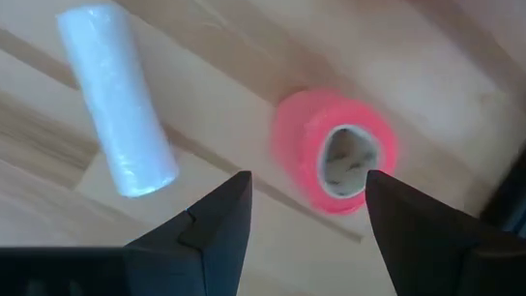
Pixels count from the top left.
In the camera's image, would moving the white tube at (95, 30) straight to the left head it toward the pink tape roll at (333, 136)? No
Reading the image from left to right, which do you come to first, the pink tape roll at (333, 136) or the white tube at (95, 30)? The white tube
